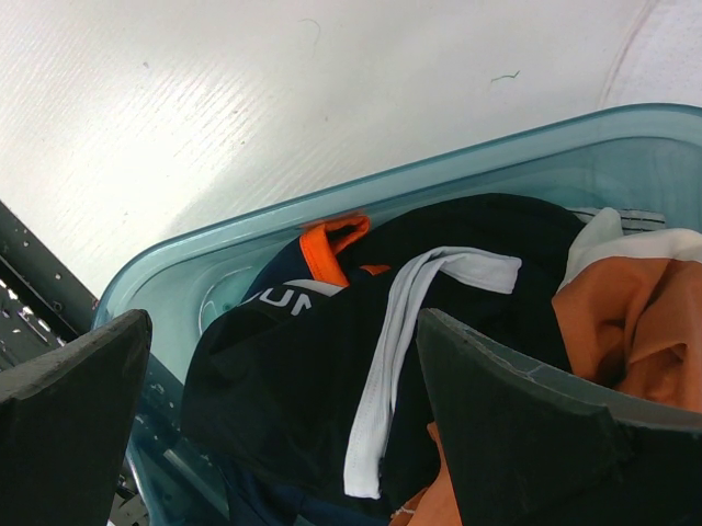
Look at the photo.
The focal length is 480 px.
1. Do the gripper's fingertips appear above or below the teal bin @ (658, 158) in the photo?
Below
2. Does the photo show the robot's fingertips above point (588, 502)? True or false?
True
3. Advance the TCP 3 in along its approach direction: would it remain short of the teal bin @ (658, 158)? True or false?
True
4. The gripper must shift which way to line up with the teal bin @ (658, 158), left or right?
Right
